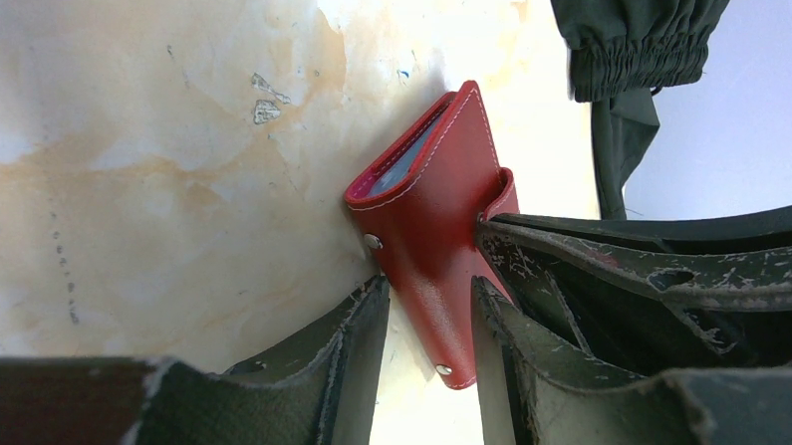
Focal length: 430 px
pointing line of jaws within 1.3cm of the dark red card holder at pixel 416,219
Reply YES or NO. NO
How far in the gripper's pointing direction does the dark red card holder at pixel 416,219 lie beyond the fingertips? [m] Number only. 0.006
